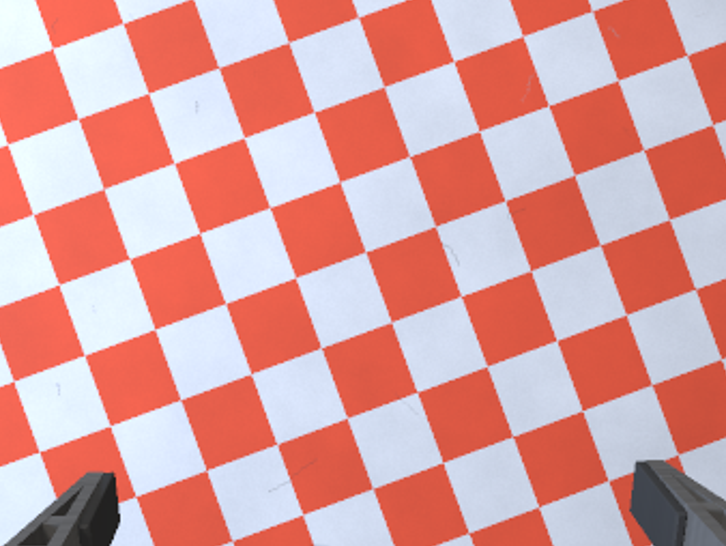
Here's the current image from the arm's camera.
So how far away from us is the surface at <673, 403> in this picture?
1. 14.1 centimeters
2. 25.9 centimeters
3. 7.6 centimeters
2. 25.9 centimeters

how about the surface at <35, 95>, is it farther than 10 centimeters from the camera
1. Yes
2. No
1. Yes

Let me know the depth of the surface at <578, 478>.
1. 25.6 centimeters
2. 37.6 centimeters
1. 25.6 centimeters

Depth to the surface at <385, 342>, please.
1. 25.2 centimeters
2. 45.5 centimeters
1. 25.2 centimeters

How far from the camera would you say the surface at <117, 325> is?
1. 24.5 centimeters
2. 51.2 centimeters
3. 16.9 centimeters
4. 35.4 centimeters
1. 24.5 centimeters

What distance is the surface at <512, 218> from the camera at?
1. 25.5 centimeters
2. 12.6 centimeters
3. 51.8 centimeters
1. 25.5 centimeters

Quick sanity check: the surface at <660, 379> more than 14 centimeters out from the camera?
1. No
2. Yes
2. Yes

